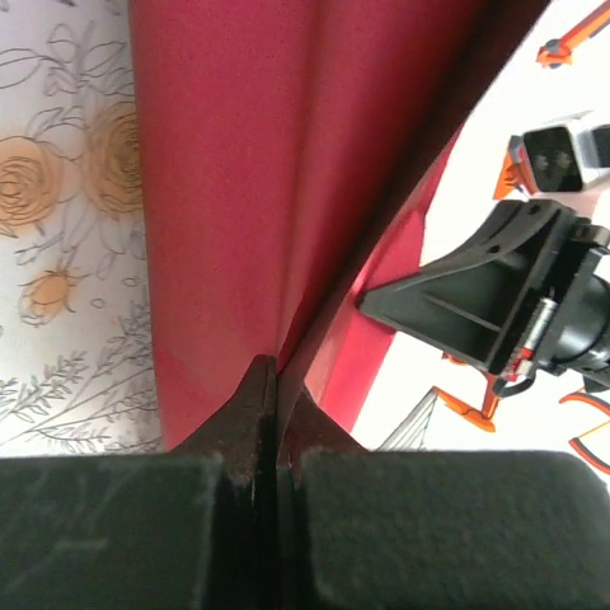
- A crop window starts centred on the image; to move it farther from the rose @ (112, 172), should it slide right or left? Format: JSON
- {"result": "right"}
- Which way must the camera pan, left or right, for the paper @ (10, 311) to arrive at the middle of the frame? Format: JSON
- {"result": "left"}
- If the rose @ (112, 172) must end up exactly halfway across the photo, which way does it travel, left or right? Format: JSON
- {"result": "right"}
